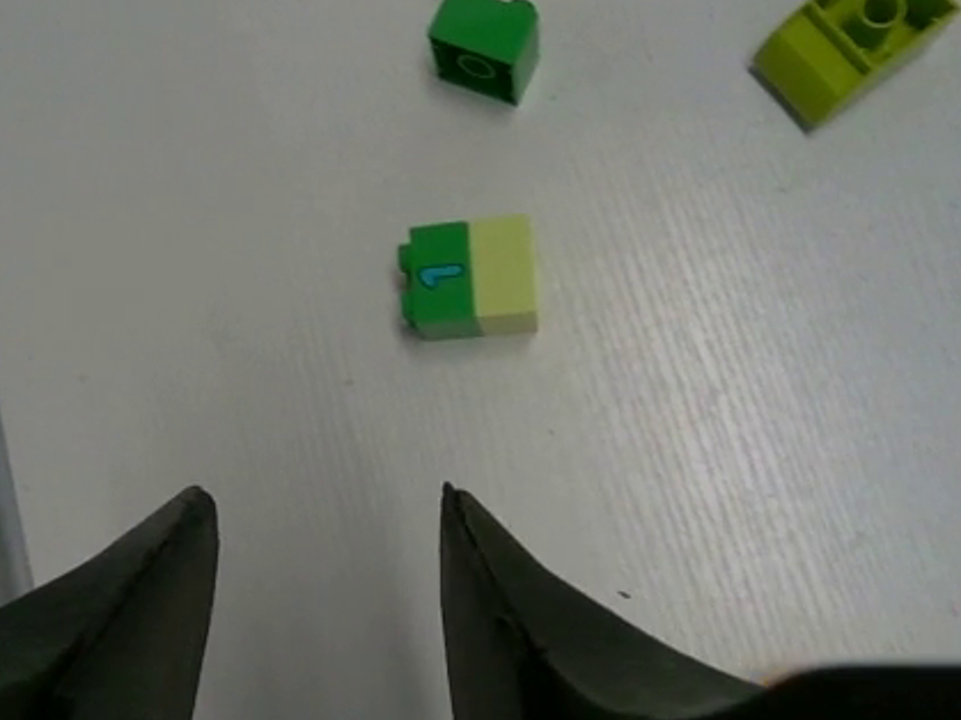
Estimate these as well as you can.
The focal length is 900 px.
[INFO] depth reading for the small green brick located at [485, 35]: 11 inches
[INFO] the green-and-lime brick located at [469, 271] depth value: 11 inches
